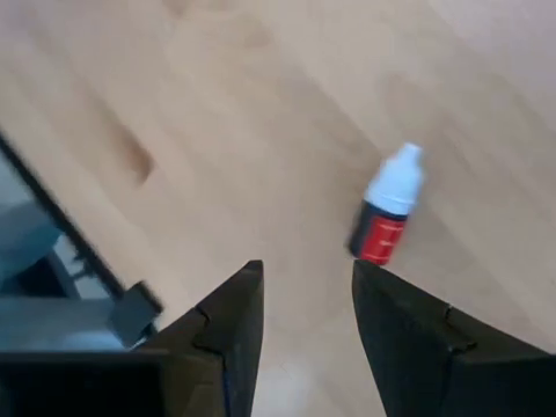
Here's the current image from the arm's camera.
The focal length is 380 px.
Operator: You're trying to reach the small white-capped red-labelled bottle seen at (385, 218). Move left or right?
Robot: right
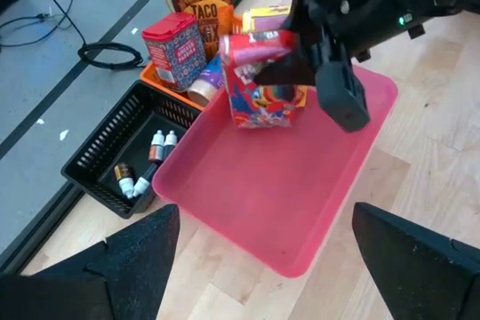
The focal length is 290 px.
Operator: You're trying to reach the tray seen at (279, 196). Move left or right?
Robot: right
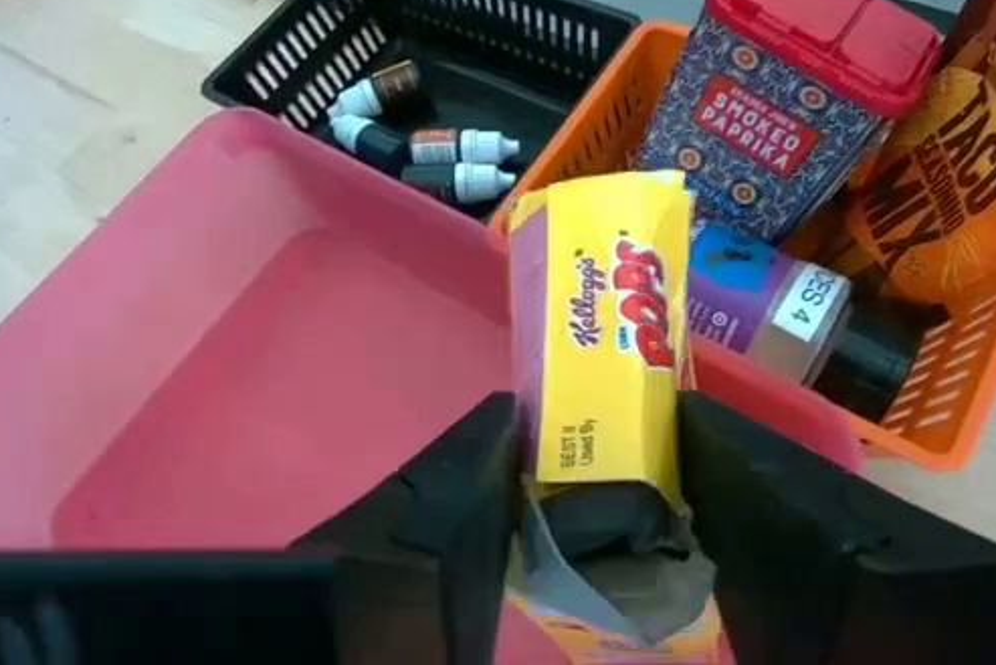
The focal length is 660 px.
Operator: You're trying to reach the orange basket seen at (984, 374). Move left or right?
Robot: right
